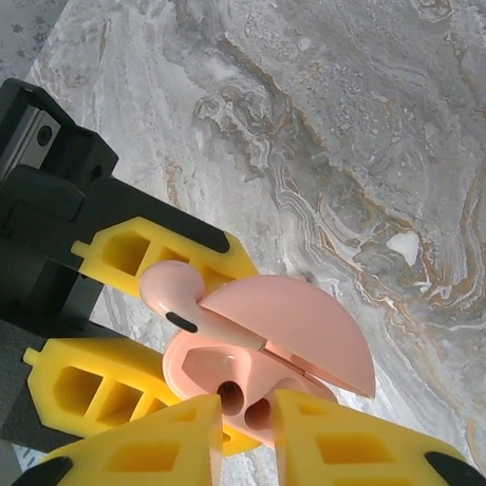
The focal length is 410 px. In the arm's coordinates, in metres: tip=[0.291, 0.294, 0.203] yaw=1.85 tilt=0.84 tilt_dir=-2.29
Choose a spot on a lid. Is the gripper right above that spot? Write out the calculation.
Lid: at (302, 336)
Where the gripper would land: (266, 405)
Error right in the image ≈ 0.014 m
Error up in the image ≈ 0.016 m
Image right, in the arm's axes = (cos(yaw), sin(yaw)) = (cos(1.85), sin(1.85)) = (-0.276, 0.961)
Image up, in the arm's axes = (-sin(yaw), cos(yaw)) = (-0.961, -0.276)
Move = error right * image right + error up * image up = 0.014 * (-0.276, 0.961) + 0.016 * (-0.961, -0.276) = (-0.019, 0.009) m
Goal = tip + move = (0.291, 0.294) + (-0.019, 0.009) = (0.272, 0.303) m
Length of the move = sqrt((-0.019)^2 + 0.009^2) = 0.021 m
Lined up (within 0.02 m)? 0.021 >= 0.02, so no
